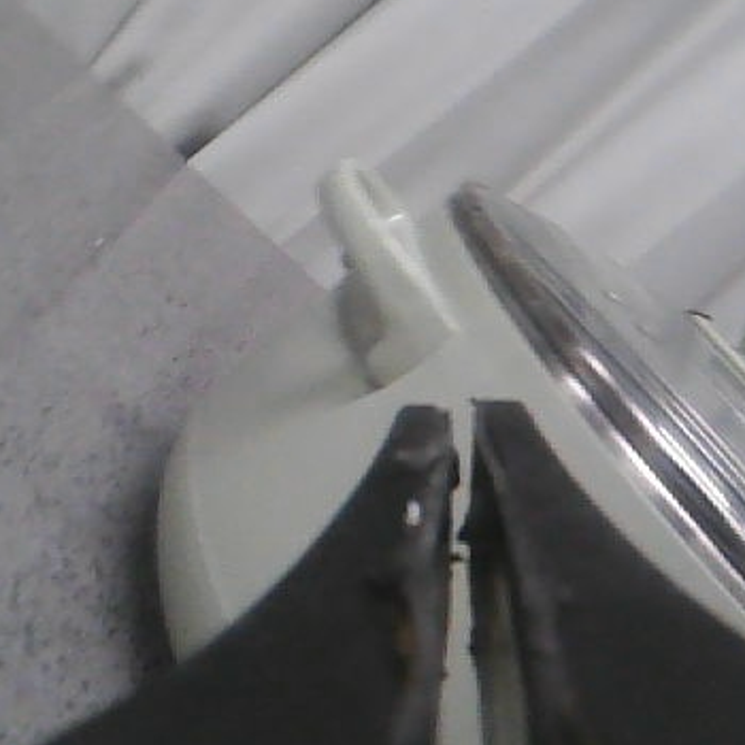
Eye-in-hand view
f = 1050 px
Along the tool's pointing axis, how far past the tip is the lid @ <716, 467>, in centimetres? Roughly 10.8 cm ahead of the tips.
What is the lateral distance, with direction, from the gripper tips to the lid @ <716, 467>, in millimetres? About 60 mm right, I think.
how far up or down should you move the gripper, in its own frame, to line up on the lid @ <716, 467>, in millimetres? Move the gripper 63 mm down.
